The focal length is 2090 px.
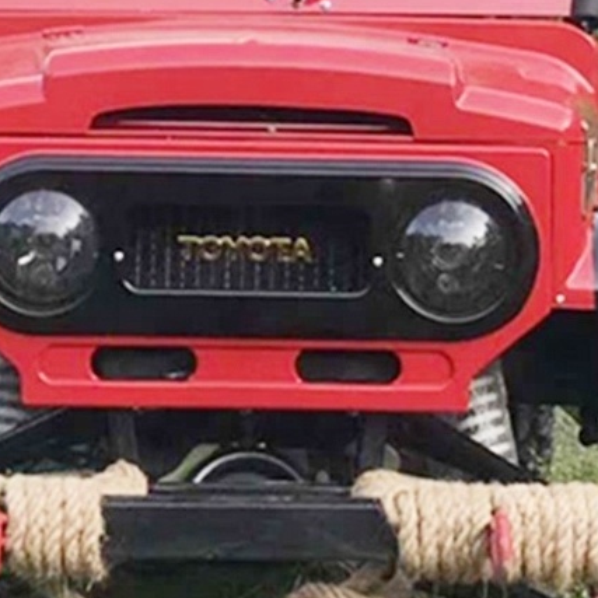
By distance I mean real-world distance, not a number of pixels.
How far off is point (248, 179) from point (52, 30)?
38.7 inches

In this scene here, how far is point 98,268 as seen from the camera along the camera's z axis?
315 cm

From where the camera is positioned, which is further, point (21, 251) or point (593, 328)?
point (593, 328)

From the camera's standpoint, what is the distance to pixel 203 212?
3.19m

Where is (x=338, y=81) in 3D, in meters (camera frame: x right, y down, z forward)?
(0.06, -0.33, 3.19)

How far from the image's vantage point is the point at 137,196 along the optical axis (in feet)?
10.3

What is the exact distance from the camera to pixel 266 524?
312 centimetres

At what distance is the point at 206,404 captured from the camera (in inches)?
129

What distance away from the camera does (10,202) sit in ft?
10.2

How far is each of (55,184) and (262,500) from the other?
57cm

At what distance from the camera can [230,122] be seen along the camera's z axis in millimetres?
3234

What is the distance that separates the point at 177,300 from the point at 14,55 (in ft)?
2.24

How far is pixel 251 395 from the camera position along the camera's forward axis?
3.27 meters

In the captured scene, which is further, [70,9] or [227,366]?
[70,9]

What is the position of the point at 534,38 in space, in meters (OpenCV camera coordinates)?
(0.46, -0.51, 4.03)

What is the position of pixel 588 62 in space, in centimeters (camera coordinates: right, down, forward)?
(57, -46, 409)

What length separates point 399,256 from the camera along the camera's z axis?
3.16 metres

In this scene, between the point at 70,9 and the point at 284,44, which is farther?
the point at 70,9

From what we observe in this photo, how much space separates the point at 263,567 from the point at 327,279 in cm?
79

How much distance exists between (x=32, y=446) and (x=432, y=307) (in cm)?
74

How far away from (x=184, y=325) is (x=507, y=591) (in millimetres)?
774
